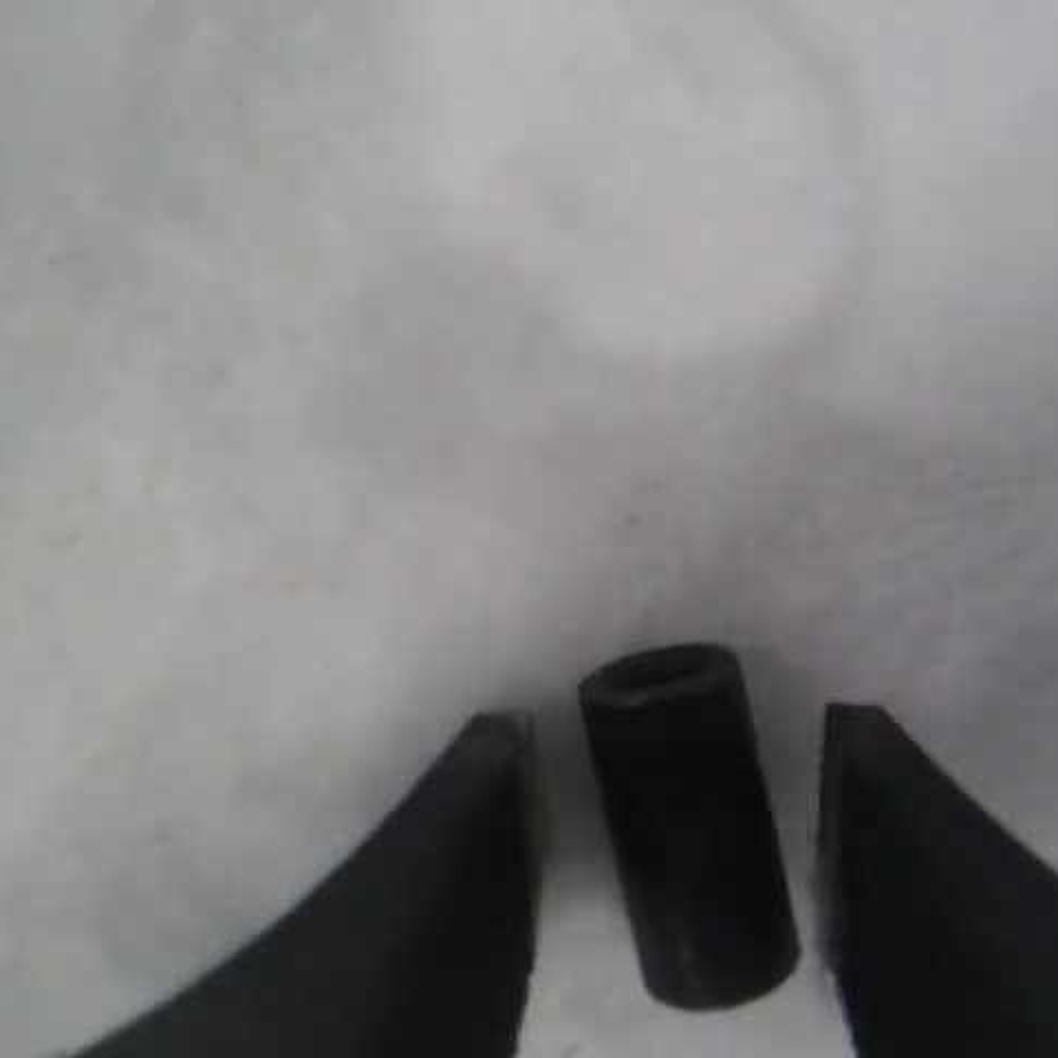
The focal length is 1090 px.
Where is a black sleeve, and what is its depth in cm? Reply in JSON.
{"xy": [688, 847], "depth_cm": 11.5}
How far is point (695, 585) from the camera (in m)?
0.13
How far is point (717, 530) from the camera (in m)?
0.13
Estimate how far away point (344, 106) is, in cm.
11.4
